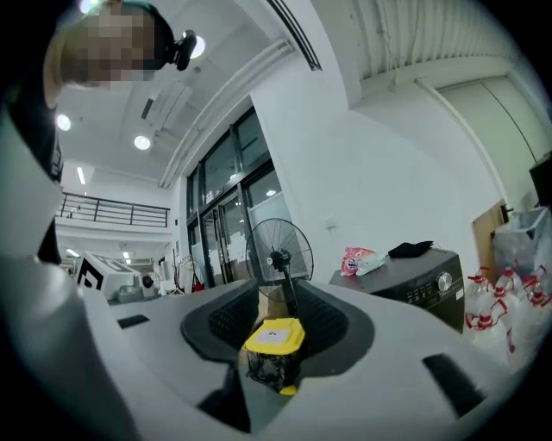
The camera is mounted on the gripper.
| the spot at pixel (238, 212) camera range | 2.5 m |
| the spot at pixel (246, 230) or the spot at pixel (210, 264) farther away | the spot at pixel (210, 264) |
| direct distance the spot at pixel (226, 200)–the spot at pixel (248, 225) | 0.9 m |
| closest between the spot at pixel (244, 159) and the spot at pixel (248, 225) | the spot at pixel (248, 225) |
| the spot at pixel (244, 159) / the spot at pixel (246, 230) distance | 1.6 m |
| the spot at pixel (228, 233) z-depth | 2.6 m |
